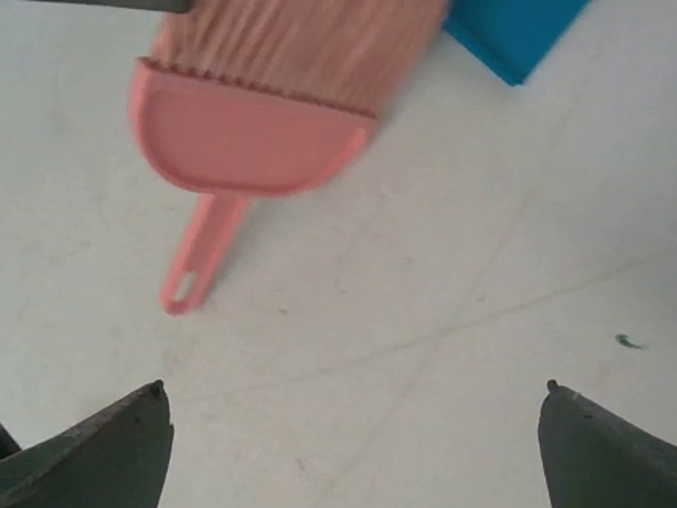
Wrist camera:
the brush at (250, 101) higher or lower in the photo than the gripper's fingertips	higher
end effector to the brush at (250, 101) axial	15.3 centimeters
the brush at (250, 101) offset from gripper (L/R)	left by 4.2 centimeters
